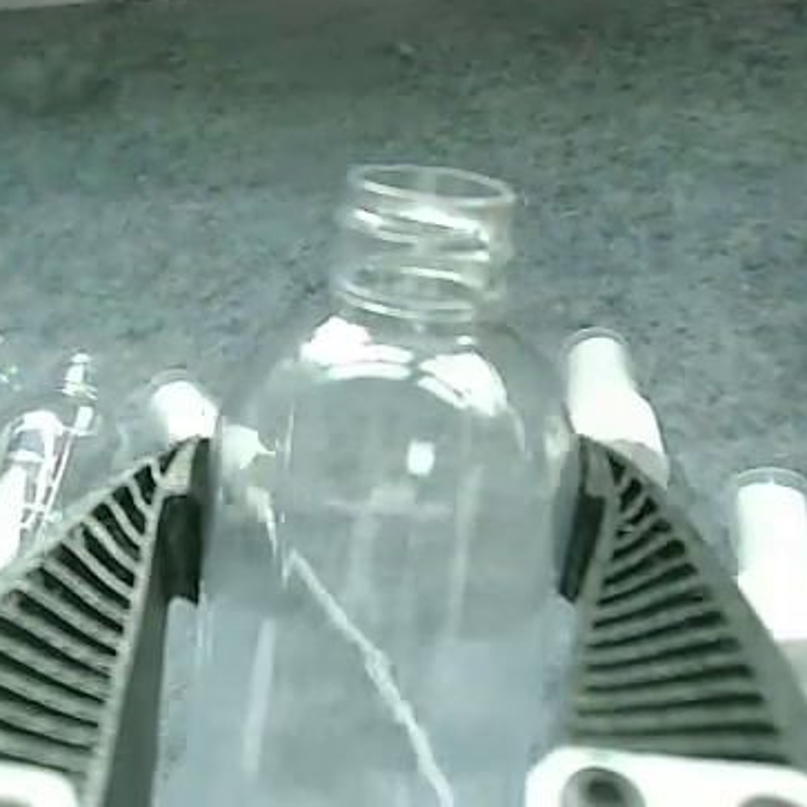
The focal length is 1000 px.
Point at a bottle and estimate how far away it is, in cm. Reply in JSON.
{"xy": [379, 612], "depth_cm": 10.4}
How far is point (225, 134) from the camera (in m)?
0.380
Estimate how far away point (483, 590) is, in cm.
10.6
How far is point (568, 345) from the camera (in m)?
0.266
